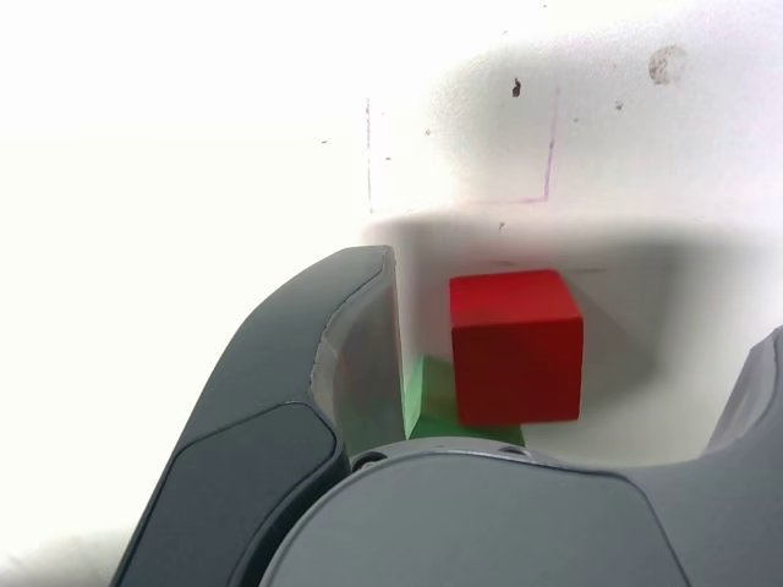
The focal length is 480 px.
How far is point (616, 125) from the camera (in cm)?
15.4
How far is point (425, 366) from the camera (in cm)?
19.8
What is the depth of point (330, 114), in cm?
16.2
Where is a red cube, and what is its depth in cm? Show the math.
Pixel: (518, 333)
Edge pixels: (452, 353), (583, 343)
Apparent span = sqrt((583 - 452)^2 + (353 - 343)^2) = 131 px
True span: about 3.9 cm
Distance from the camera = focal length * true span / apparent span = 480 * 3.9 / 131 = 14.3 cm
